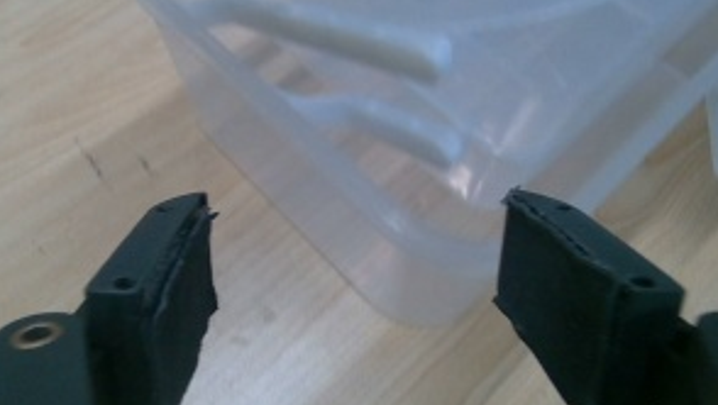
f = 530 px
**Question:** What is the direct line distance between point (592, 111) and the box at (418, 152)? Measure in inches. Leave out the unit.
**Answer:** 3.7

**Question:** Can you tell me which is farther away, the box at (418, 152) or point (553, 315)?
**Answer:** box at (418, 152)

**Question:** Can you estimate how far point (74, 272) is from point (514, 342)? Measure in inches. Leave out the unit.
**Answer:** 7.7

